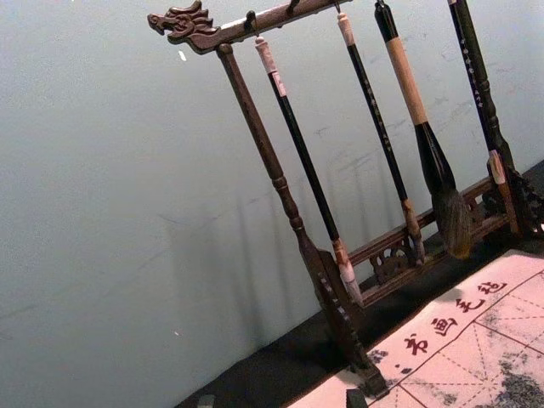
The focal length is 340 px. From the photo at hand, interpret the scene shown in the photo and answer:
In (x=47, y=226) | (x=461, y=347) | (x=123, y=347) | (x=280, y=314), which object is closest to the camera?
(x=461, y=347)

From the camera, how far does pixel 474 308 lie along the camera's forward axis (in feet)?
0.82

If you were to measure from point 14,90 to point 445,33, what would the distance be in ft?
1.64

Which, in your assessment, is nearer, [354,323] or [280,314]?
[354,323]

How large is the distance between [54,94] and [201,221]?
19.0cm

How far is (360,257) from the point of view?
0.29 m

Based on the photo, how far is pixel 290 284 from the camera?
16.33 inches

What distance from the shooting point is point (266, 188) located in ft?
1.29

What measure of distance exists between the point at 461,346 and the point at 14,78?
1.429 feet

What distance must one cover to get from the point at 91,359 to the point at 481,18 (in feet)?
2.12

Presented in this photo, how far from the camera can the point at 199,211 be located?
375 millimetres

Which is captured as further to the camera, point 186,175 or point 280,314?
point 280,314

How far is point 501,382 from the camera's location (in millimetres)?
195

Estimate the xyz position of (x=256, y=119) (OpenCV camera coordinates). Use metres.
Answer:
(-0.013, -0.058, 0.246)

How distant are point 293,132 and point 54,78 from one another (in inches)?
9.37

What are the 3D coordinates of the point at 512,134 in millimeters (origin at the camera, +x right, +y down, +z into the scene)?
(356, -95, 492)

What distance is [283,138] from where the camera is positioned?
0.39 meters

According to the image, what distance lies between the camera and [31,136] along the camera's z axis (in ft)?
1.05

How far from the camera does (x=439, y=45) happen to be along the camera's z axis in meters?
0.44

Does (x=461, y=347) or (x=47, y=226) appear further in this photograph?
(x=47, y=226)

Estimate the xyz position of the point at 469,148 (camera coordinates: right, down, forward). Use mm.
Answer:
(278, -72, 472)

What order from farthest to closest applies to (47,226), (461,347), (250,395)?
(47,226)
(250,395)
(461,347)

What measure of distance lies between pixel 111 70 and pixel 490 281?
1.294 ft
